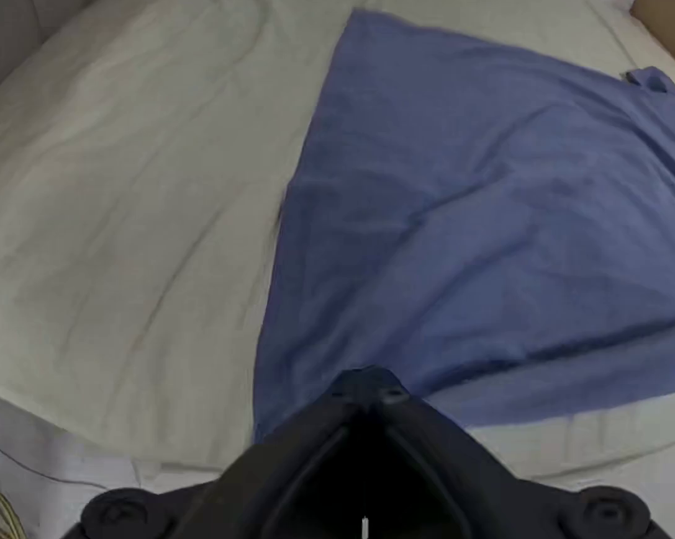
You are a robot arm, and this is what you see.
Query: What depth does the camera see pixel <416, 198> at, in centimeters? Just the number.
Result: 25.1
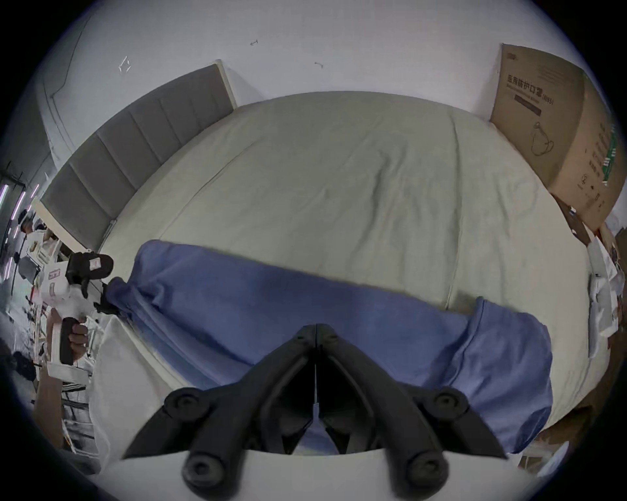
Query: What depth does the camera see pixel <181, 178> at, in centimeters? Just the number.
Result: 42.1
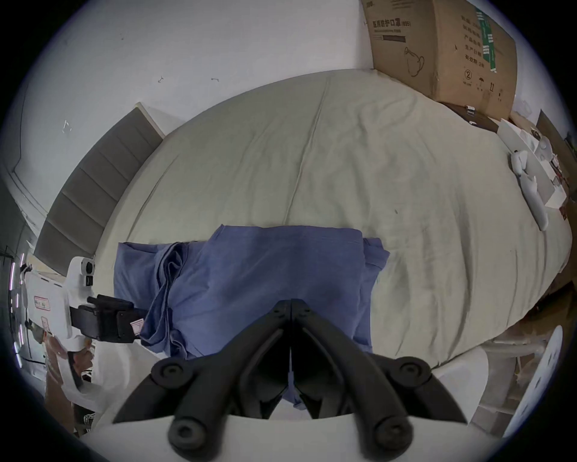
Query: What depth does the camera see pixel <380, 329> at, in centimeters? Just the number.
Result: 12.5
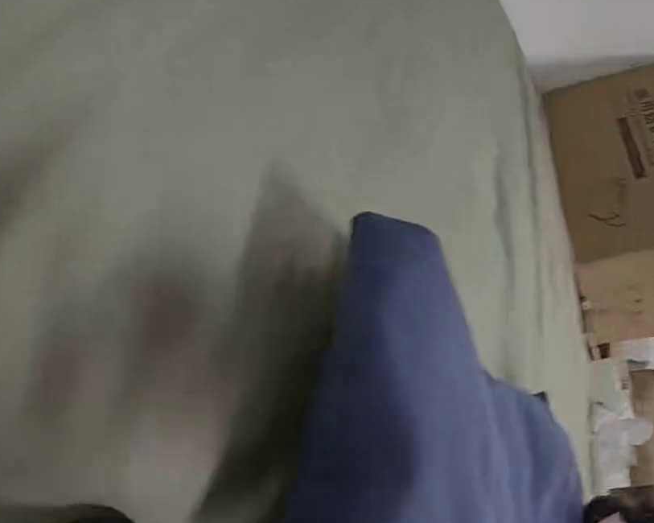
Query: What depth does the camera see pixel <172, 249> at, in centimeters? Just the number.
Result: 11.9
